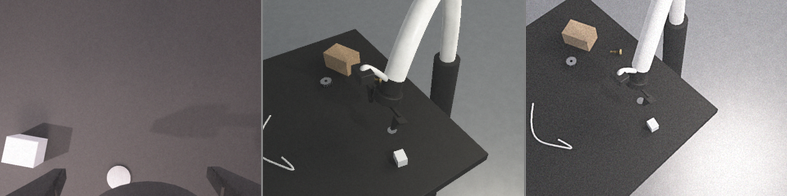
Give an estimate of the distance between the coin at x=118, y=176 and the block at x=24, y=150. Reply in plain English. Around 9.9 centimetres, point to point.
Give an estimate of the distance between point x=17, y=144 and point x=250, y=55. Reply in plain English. Around 26.5 centimetres, point to point.
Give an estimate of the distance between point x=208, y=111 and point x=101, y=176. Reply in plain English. Around 13.7 centimetres, point to point.
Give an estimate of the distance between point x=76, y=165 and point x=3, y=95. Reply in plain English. Around 11.4 centimetres, point to point.
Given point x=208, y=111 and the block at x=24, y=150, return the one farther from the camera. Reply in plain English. It's point x=208, y=111.
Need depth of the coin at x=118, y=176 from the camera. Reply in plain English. That's 20.4 centimetres.
